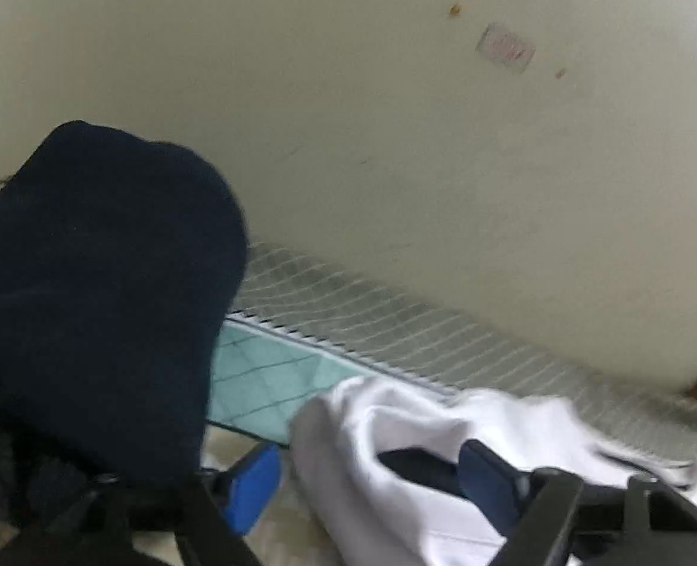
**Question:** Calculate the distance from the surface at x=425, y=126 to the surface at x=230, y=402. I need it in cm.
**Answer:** Estimated: 21.2 cm.

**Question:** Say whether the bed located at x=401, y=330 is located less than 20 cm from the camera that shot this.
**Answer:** No.

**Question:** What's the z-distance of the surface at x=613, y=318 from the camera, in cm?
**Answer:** That's 33.0 cm.

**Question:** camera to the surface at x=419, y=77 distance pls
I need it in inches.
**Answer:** Around 10.7 in.

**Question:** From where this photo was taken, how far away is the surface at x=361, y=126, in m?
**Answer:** The camera is 0.292 m from the surface at x=361, y=126.

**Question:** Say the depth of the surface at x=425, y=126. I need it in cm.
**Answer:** The depth is 28.6 cm.

